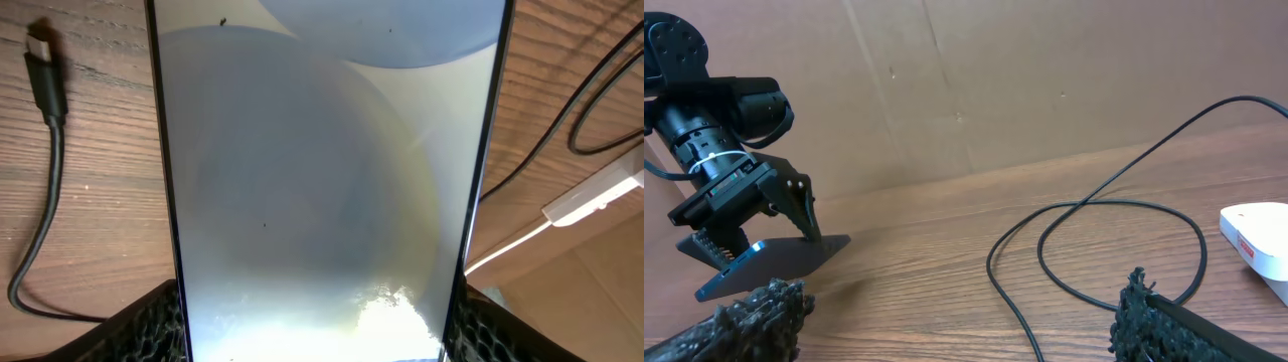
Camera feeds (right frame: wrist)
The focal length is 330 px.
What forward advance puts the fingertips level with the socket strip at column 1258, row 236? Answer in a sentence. Measured along the approach axis, the fingertips are short of the socket strip at column 1258, row 236 by 0.148 m.
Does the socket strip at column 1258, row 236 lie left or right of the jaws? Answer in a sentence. Aligning the TCP with the socket strip at column 1258, row 236 requires a shift to the right.
